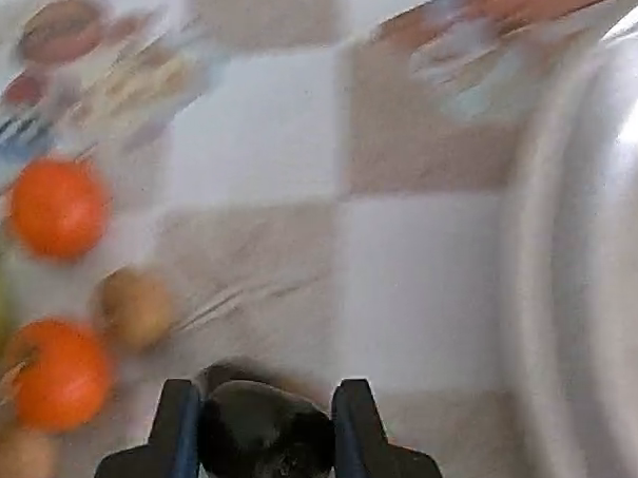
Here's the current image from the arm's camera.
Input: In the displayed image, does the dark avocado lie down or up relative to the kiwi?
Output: Down
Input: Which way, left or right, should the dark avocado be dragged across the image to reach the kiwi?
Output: Left
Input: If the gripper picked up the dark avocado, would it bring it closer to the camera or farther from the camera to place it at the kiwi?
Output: Farther
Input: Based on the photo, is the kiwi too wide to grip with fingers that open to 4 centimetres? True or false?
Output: False
